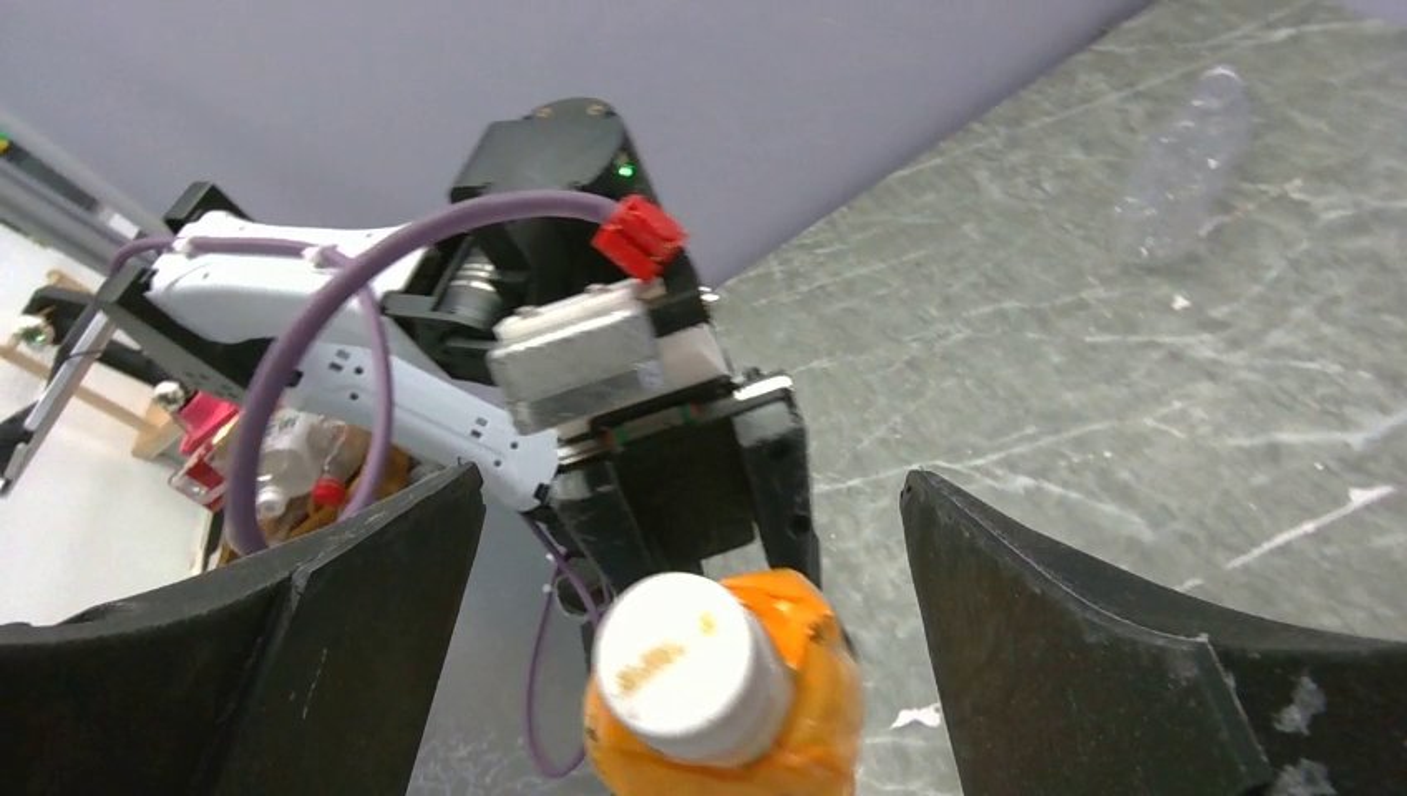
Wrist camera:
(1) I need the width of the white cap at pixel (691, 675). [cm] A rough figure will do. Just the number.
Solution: 4
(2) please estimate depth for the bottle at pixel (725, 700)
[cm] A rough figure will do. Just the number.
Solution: 12
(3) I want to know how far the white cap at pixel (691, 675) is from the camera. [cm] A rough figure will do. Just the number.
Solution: 12
